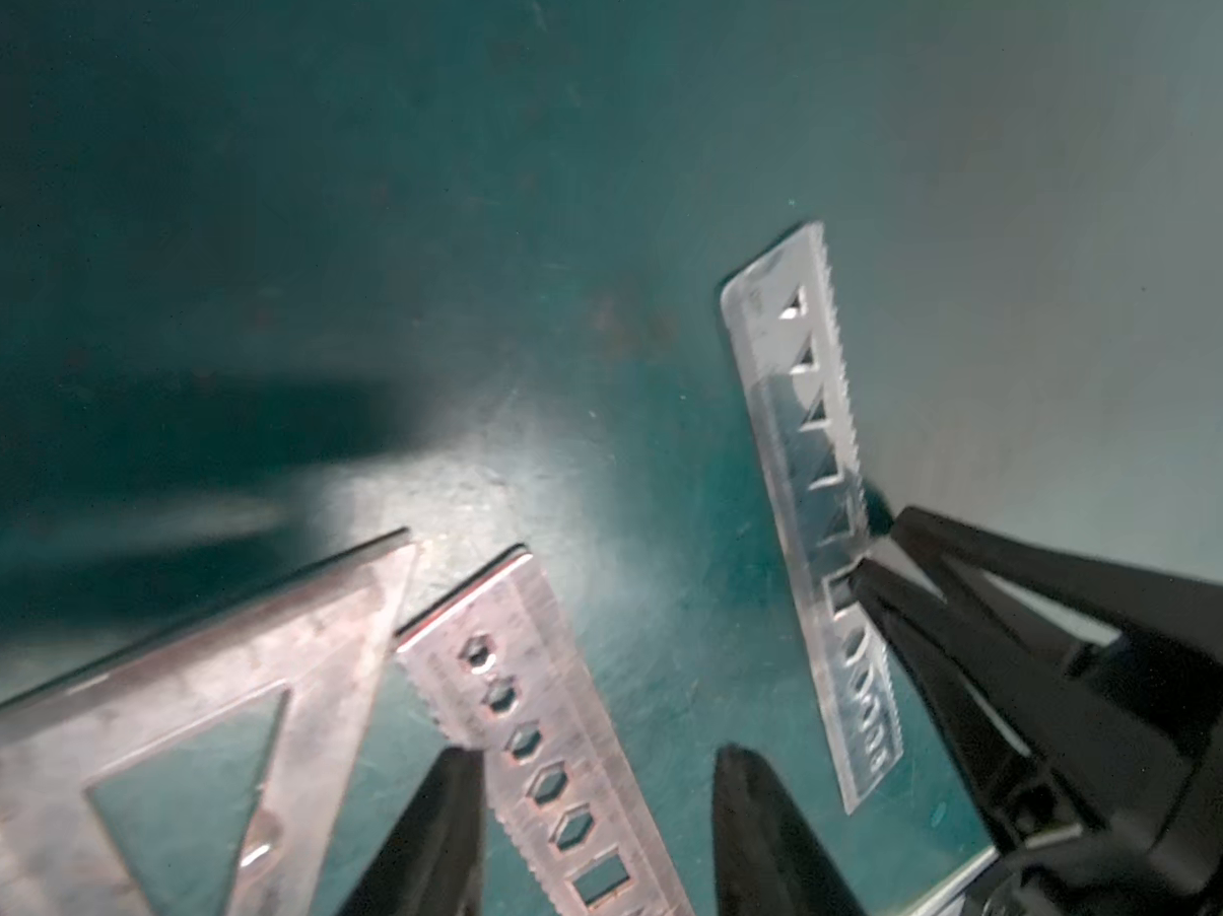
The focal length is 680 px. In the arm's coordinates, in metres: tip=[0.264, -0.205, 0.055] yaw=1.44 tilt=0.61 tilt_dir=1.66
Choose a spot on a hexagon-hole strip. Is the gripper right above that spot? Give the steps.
Hexagon-hole strip: at (535, 710)
Where the gripper would land: (471, 617)
Error right in the picture ~ 0.013 m
Error up in the picture ~ -0.029 m
Picture right, in the arm's axes = (cos(yaw), sin(yaw)) = (cos(1.44), sin(1.44)) = (0.130, 0.991)
Picture up, in the arm's axes = (-sin(yaw), cos(yaw)) = (-0.991, 0.130)
Move = error right * picture right + error up * picture up = 0.013 * (0.130, 0.991) + (-0.029) * (-0.991, 0.130) = (0.030, 0.009) m
Goal = tip + move = (0.264, -0.205) + (0.030, 0.009) = (0.294, -0.196) m
Distance to move = sqrt(0.030**2 + 0.009**2) = 0.031 m
Lined up (within 0.02 m)? 0.031 >= 0.02, so no
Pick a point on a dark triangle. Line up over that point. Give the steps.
Dark triangle: at (144, 720)
Where the gripper would land: (471, 617)
Error right in the picture ~ -0.052 m
Error up in the picture ~ 0.003 m
Picture right, in the arm's axes = (cos(yaw), sin(yaw)) = (cos(1.44), sin(1.44)) = (0.130, 0.991)
Picture up, in the arm's axes = (-sin(yaw), cos(yaw)) = (-0.991, 0.130)
Move = error right * picture right + error up * picture up = -0.052 * (0.130, 0.991) + 0.003 * (-0.991, 0.130) = (-0.010, -0.051) m
Goal = tip + move = (0.264, -0.205) + (-0.010, -0.051) = (0.254, -0.256) m
Distance to move = sqrt((-0.010)**2 + (-0.051)**2) = 0.052 m
Lined up to begin with (within 0.02 m)? 0.052 >= 0.02, so no
